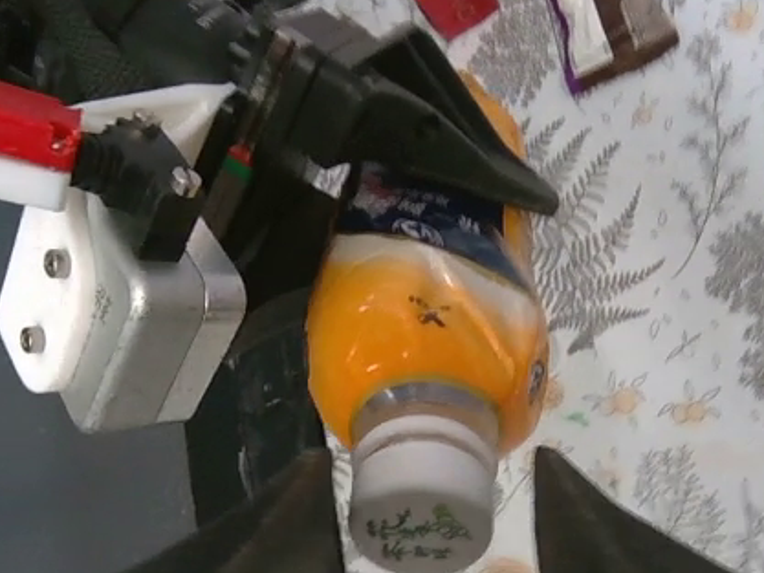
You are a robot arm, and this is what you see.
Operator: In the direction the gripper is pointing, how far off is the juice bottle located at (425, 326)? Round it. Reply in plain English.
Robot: The forward distance from the fingertips along the gripper's pointing direction to the juice bottle located at (425, 326) is 3 cm.
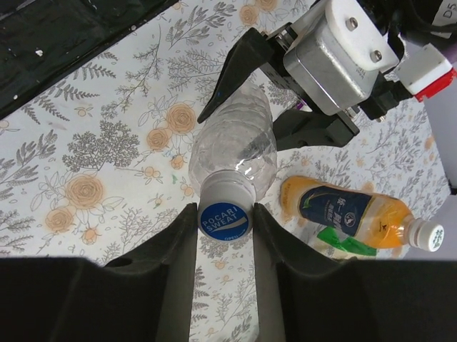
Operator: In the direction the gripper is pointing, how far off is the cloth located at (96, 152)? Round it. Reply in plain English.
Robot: The forward distance from the fingertips along the gripper's pointing direction to the cloth located at (96, 152) is 15 cm.
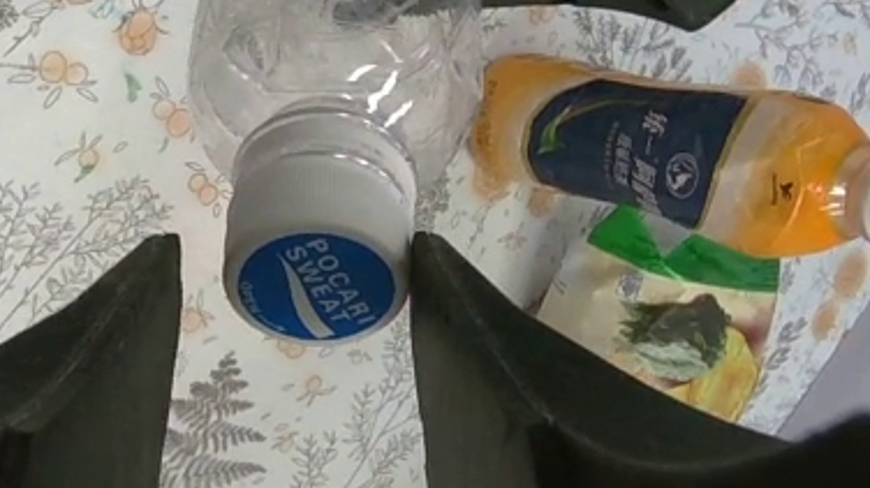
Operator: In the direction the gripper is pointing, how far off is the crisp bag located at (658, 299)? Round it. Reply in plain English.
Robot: The forward distance from the fingertips along the gripper's pointing direction to the crisp bag located at (658, 299) is 14 cm.
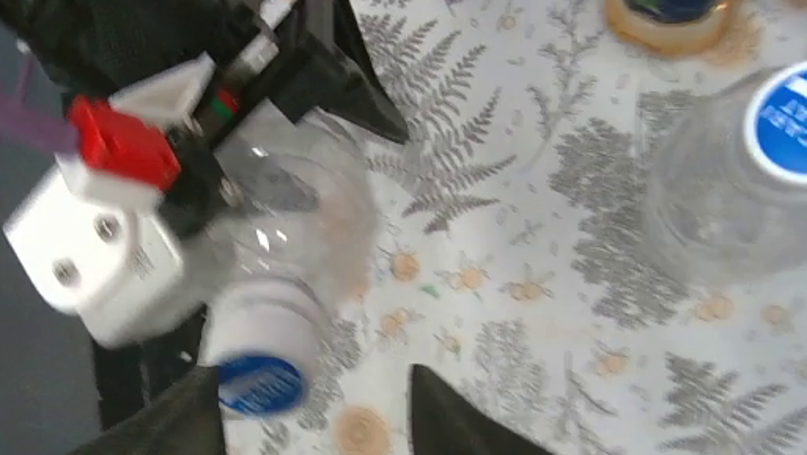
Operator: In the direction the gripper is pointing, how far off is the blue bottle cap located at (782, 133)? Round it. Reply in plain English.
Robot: The forward distance from the fingertips along the gripper's pointing direction to the blue bottle cap located at (782, 133) is 4 cm.
